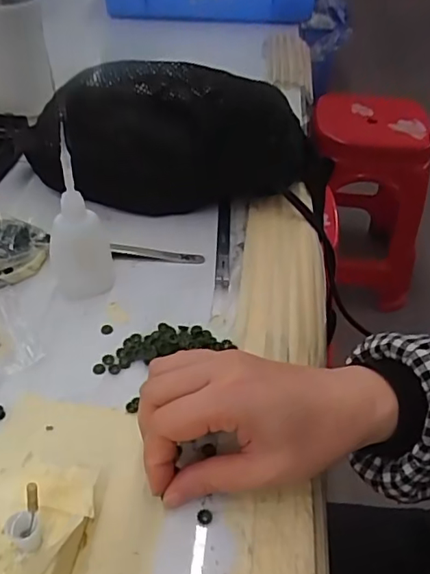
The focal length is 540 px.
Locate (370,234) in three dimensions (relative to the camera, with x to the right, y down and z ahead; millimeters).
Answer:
(531, -176, 1863)

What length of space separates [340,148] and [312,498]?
1.152 metres

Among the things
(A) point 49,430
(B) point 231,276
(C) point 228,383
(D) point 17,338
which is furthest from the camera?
(B) point 231,276

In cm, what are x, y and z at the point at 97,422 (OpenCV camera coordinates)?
(-7.3, 8.4, 32.9)

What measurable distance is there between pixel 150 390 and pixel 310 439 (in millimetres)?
88

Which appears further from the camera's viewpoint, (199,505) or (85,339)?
(85,339)

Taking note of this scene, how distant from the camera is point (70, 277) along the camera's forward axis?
1.389 ft

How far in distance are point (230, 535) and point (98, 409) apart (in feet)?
0.374

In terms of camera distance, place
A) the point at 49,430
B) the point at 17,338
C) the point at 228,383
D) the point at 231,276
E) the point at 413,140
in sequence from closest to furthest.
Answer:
the point at 228,383, the point at 49,430, the point at 17,338, the point at 231,276, the point at 413,140

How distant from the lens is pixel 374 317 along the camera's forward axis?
1611 mm

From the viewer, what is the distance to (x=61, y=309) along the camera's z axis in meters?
0.398

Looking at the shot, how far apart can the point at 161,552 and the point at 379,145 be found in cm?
125.8

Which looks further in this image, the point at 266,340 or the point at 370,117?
the point at 370,117

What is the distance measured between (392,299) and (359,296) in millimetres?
103

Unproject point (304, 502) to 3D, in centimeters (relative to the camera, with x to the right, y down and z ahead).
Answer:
(5.0, 12.1, 29.3)

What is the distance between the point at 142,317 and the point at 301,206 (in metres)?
0.195

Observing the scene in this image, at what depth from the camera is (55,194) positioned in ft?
1.668

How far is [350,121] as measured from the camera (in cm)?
140.8

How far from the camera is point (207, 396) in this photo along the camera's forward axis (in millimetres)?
268

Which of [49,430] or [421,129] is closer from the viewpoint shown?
[49,430]

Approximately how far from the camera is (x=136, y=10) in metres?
0.934

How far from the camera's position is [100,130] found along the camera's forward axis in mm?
451

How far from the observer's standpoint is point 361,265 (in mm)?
1492
